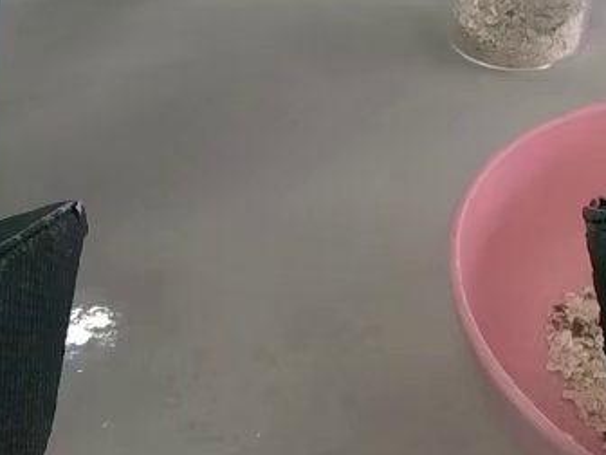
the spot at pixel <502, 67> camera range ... 30.9 cm
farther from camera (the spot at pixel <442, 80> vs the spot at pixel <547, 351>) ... the spot at pixel <442, 80>
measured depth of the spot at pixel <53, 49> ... 36.4 cm
